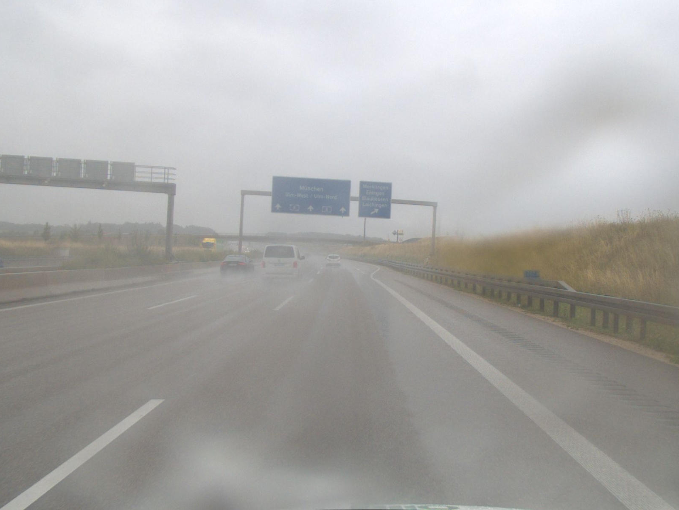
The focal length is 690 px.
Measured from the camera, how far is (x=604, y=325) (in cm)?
1593

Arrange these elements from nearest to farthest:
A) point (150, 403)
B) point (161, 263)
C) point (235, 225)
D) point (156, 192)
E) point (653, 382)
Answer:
point (150, 403)
point (653, 382)
point (161, 263)
point (156, 192)
point (235, 225)

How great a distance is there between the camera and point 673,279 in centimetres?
1947

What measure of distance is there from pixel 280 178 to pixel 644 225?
183 ft

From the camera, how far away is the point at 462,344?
11828 millimetres

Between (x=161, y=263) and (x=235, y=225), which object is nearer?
(x=161, y=263)

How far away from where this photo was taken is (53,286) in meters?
24.5

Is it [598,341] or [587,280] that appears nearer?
[598,341]

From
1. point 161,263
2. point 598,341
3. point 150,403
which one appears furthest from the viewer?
point 161,263

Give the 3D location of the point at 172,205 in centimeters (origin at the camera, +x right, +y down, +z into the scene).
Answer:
(-1085, -308, 4493)

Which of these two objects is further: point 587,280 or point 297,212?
point 297,212

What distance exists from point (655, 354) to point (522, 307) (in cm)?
970

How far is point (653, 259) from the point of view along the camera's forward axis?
2224 centimetres

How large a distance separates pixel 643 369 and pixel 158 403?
6.42 m

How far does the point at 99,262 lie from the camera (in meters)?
31.3

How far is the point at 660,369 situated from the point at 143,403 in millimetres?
6780

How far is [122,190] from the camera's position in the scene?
4498cm

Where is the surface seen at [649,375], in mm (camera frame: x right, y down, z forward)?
(4032, 1495, 8758)

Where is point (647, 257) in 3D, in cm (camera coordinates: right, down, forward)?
(1053, 9, 2302)

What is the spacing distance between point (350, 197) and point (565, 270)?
51.4m

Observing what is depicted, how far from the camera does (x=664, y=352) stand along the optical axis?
37.5ft

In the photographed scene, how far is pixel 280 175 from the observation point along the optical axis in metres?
79.8

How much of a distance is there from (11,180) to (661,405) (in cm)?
4562
